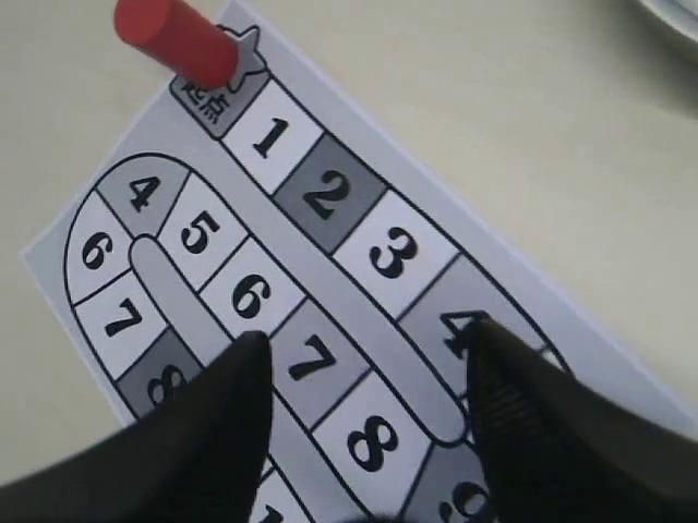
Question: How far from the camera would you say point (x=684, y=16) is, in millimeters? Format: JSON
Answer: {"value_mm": 177}

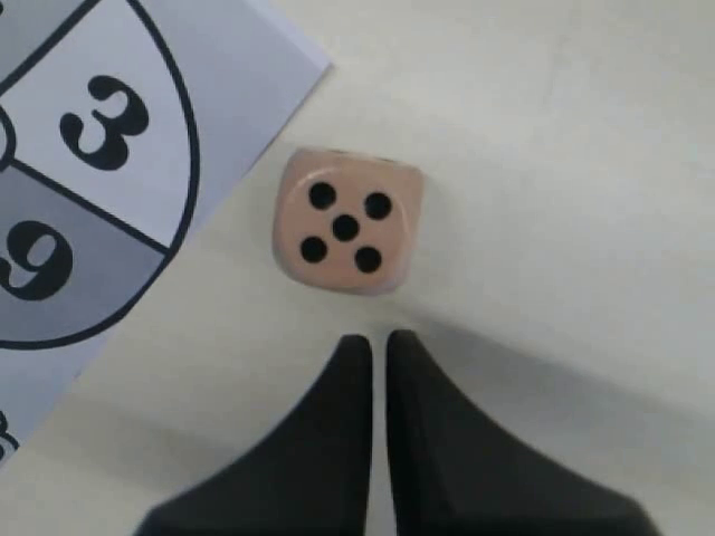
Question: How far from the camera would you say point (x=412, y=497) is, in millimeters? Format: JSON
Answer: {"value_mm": 76}

